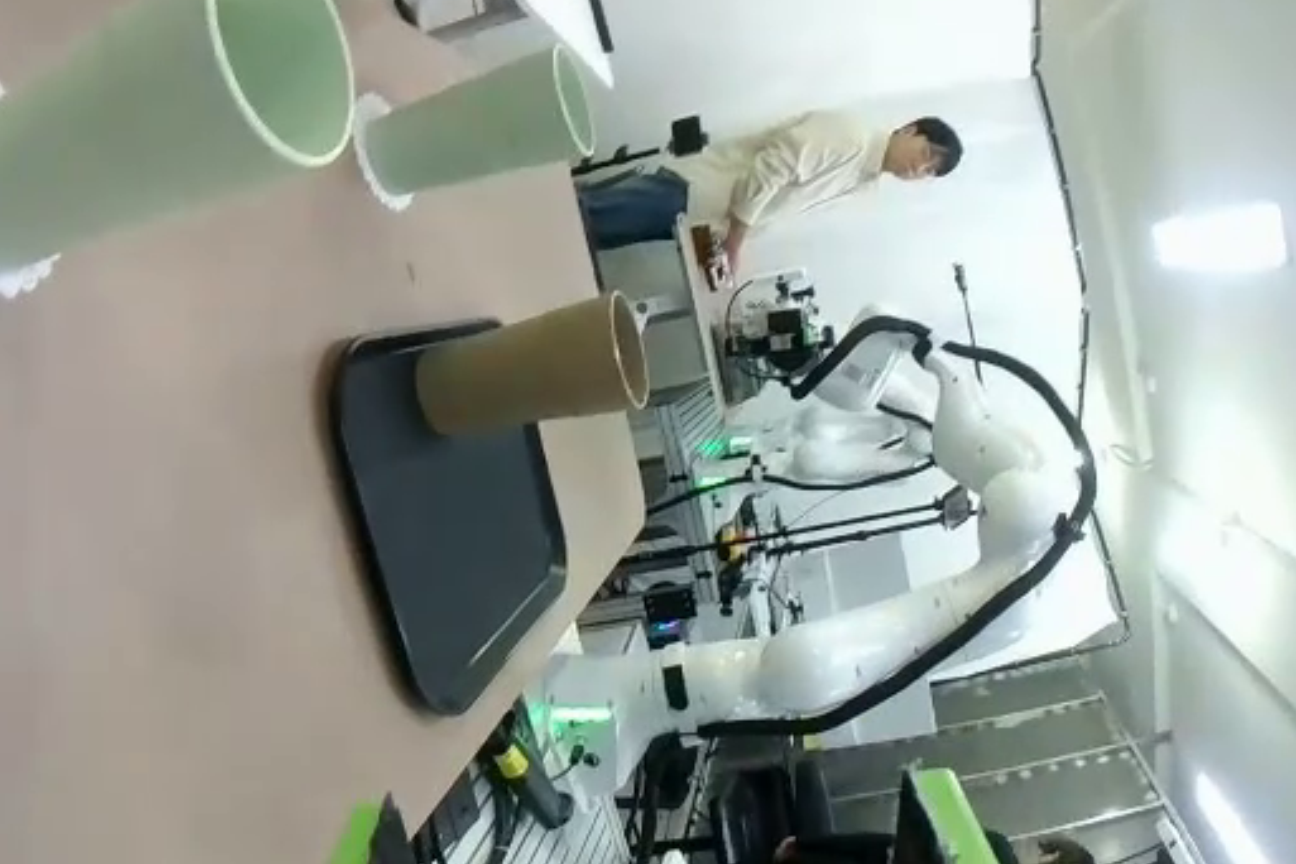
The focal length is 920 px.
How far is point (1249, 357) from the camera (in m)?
2.94
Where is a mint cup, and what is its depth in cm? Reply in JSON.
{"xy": [210, 89], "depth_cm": 21.9}
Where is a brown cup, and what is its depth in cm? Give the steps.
Position in the image: (577, 357)
Endpoints: (523, 322), (538, 420)
Size in pixels = √((538 − 523)² + (420 − 322)²) = 99 px
Real size ≈ 6.9 cm
Depth = focal length × real size ÷ size in pixels = 920 × 6.9 ÷ 99 = 64.1 cm
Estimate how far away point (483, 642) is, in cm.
72.4
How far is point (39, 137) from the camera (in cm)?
23.5
